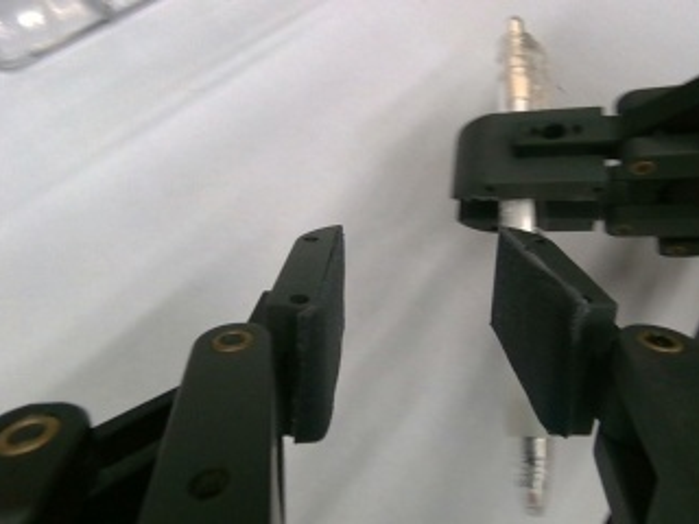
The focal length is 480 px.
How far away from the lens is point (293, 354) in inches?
2.98

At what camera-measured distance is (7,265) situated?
0.494ft

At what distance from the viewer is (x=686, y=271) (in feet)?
0.708

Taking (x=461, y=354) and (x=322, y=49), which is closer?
(x=461, y=354)

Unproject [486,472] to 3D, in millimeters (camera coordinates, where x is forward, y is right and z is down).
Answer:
(162, 48, 74)

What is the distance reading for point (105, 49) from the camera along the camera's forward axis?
0.181 meters

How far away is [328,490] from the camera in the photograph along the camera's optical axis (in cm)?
14.9

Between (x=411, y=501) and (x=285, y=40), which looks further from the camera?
(x=285, y=40)

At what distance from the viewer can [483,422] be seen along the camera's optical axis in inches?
6.59

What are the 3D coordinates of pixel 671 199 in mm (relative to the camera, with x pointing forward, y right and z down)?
(134, 97, -19)

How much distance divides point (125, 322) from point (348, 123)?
0.111 meters

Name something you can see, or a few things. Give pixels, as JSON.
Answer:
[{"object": "pen", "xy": [516, 66]}]

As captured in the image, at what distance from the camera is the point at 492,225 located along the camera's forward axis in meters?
0.143

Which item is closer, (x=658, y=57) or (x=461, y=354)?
(x=461, y=354)

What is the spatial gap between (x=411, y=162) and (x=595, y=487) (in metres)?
0.145

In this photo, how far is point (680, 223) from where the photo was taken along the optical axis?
132mm

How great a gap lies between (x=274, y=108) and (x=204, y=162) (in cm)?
3.6
